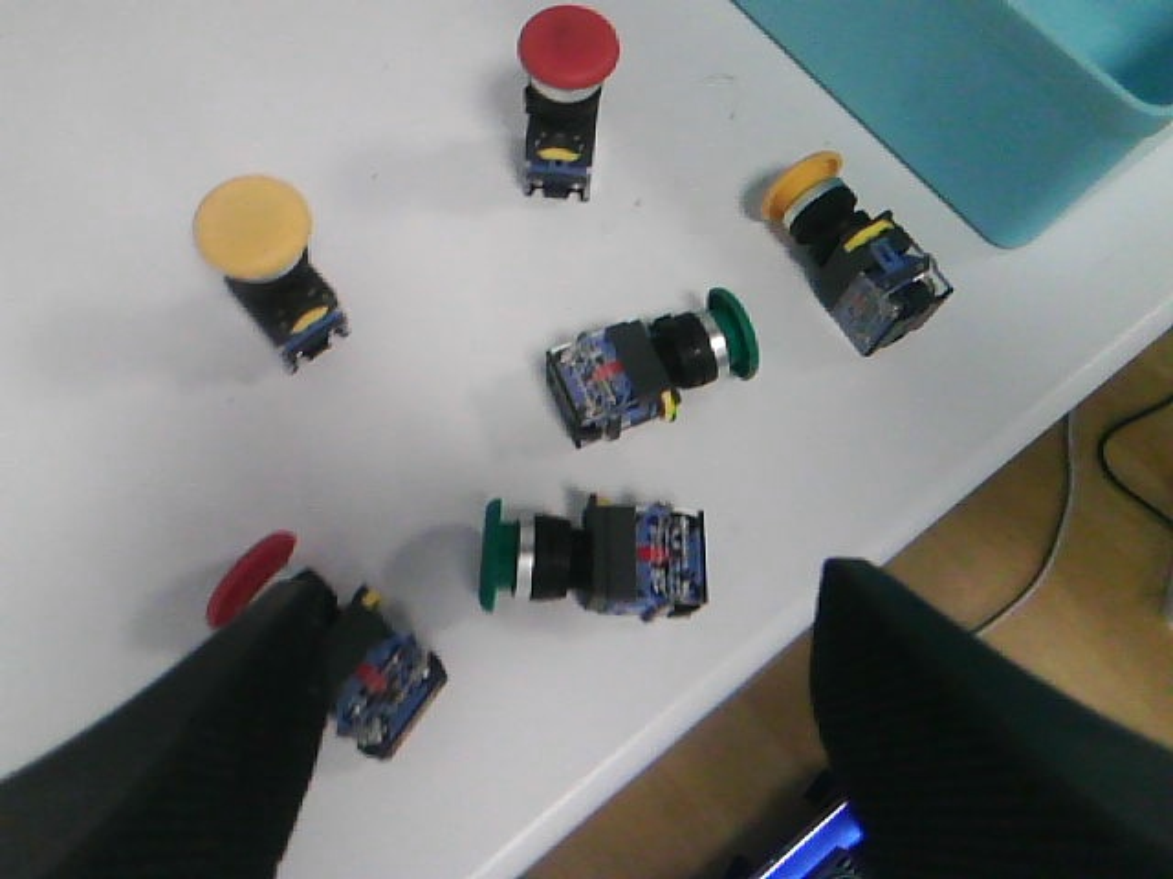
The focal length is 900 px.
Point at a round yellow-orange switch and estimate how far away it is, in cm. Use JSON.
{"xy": [253, 224], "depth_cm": 30.4}
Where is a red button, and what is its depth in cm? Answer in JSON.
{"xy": [569, 46], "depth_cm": 34.5}
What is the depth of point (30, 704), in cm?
30.7
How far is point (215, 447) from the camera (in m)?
0.347
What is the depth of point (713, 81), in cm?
42.9
